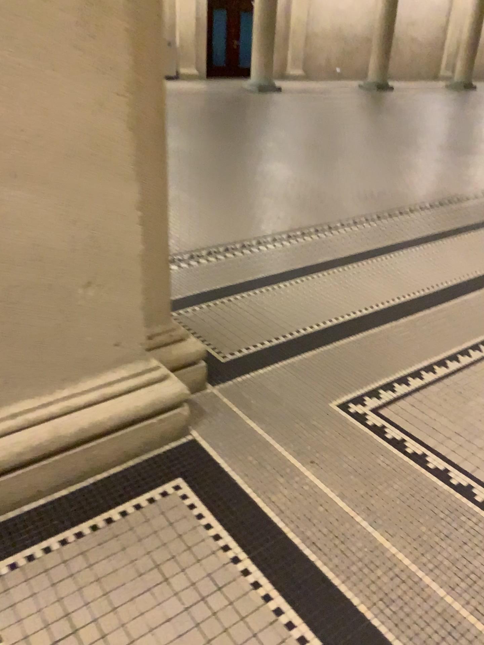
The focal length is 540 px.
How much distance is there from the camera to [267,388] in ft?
6.38

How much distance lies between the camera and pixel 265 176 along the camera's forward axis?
4.70m

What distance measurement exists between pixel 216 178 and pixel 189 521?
3.60 meters

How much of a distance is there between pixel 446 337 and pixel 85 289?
161 cm

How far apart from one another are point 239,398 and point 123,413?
0.48m

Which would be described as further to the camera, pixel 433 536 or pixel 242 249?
pixel 242 249

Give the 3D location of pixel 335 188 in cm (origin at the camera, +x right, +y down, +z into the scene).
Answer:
(80, -107, 455)

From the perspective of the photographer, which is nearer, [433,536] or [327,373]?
[433,536]

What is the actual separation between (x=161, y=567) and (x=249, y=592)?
22cm

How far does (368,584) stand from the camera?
4.10ft

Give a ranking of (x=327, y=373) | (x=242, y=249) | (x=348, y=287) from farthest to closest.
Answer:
(x=242, y=249) > (x=348, y=287) > (x=327, y=373)

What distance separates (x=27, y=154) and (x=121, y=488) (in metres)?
0.90

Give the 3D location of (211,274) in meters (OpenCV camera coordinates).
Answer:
(-0.16, -0.22, 2.87)

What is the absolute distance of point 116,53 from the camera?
1.21 meters

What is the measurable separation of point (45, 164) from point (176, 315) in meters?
1.26

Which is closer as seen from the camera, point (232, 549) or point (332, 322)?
point (232, 549)

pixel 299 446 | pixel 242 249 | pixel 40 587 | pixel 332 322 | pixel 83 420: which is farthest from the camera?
pixel 242 249

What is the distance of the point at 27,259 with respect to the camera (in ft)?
4.14

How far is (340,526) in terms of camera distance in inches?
55.0

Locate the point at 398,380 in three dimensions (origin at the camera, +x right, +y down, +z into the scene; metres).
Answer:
(0.59, 0.25, 2.02)

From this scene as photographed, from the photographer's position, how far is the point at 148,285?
5.61ft

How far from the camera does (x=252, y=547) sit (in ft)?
4.34

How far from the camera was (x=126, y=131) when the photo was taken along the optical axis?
4.23 ft
